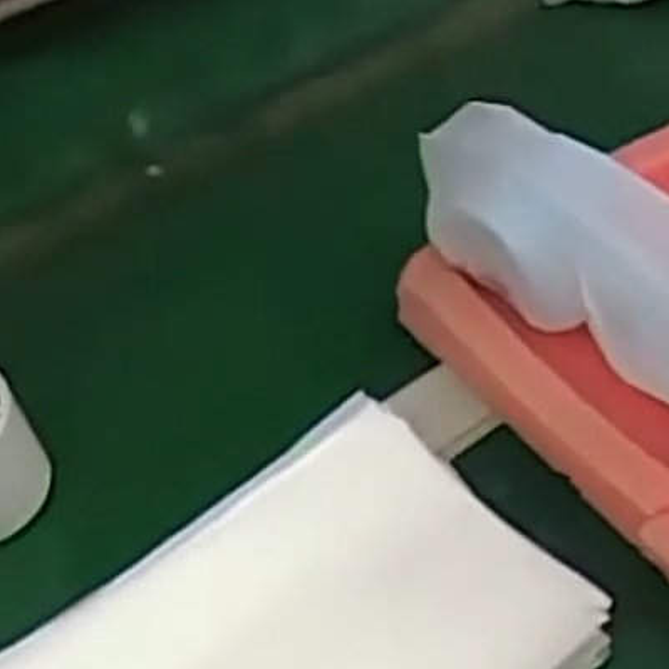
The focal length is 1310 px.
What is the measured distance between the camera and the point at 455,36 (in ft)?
2.570

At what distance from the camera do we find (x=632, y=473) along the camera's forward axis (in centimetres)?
48.4

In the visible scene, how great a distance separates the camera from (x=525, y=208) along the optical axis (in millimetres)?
532

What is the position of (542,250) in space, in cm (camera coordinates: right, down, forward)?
(8.5, -3.4, 52.9)

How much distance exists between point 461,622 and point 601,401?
115 mm

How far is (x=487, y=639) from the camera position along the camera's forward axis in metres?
0.439

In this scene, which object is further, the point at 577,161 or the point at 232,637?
the point at 577,161

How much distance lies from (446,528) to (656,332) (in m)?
0.118

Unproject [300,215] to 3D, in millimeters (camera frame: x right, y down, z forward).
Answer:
(-17, -59, 654)

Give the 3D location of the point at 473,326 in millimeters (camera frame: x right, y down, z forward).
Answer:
(59, -3, 549)

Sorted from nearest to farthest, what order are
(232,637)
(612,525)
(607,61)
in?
(232,637) → (612,525) → (607,61)

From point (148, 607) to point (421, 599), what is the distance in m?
0.092

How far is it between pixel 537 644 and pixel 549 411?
0.110 meters

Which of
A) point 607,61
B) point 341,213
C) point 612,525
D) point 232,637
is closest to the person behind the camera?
point 232,637

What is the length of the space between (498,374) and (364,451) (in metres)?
0.076

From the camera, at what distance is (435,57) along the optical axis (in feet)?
2.575

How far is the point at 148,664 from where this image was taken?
0.425 meters

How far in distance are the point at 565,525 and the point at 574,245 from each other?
11.1 cm

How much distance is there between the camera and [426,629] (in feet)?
1.444

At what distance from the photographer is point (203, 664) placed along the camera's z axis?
0.425 metres

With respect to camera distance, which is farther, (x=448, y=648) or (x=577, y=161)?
(x=577, y=161)

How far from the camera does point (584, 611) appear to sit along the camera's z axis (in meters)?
0.437

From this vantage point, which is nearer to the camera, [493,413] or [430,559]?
[430,559]
